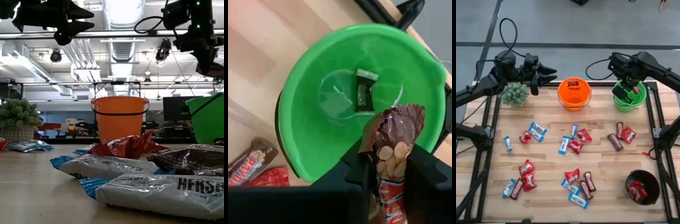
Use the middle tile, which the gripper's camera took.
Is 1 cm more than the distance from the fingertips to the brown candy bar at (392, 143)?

no

